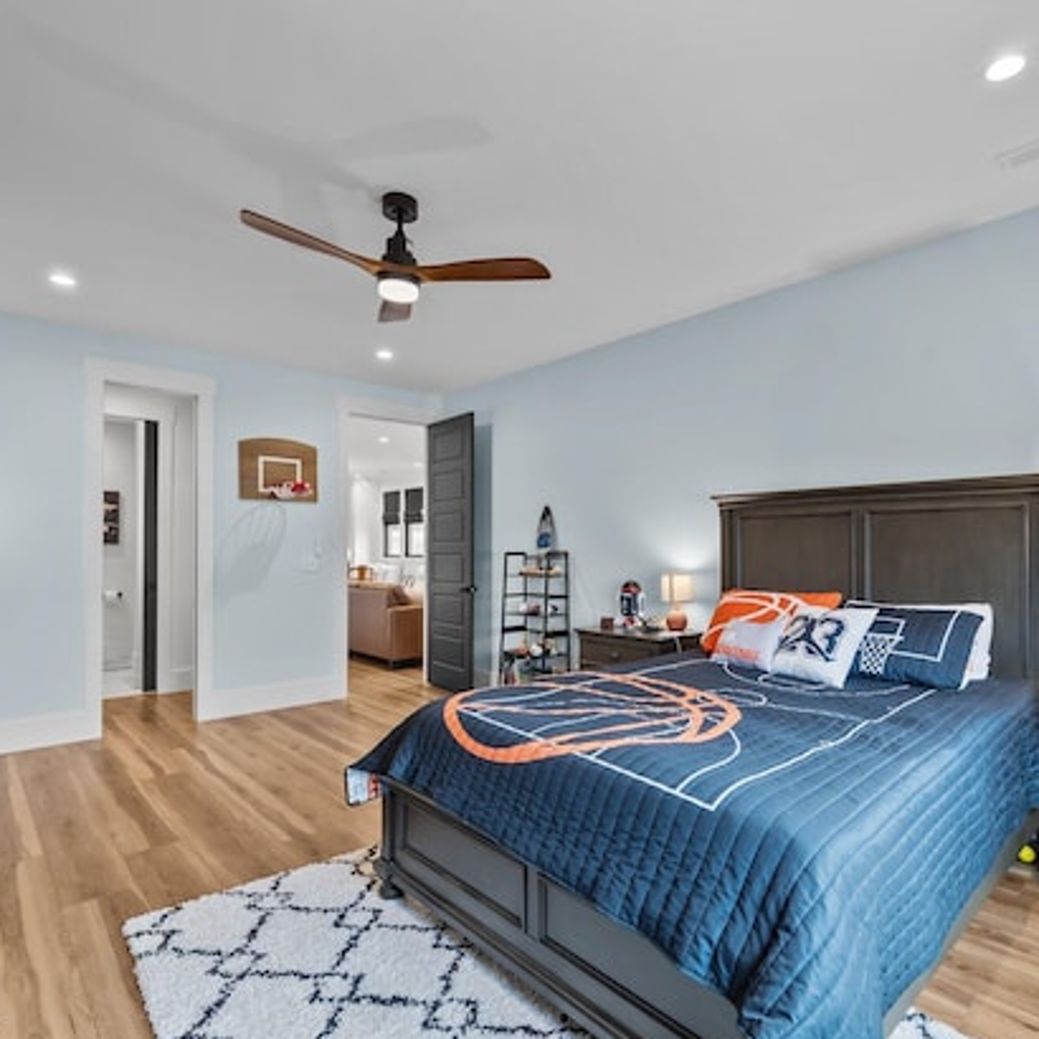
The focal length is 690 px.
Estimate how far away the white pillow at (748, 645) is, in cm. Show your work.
Opposite edges: (715, 644), (778, 644)
Physical size: about 28.7 cm
Size in the image = 778 - 715 = 63 px
Distance from the camera = focal length * physical size / size in the image = 690 * 28.7 / 63 = 314.3 cm
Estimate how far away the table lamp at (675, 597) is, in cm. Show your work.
Opposite edges: (677, 571), (677, 632)
Physical size: about 37.6 cm
Size in the image = 632 - 571 = 61 px
Distance from the camera = focal length * physical size / size in the image = 690 * 37.6 / 61 = 425.3 cm
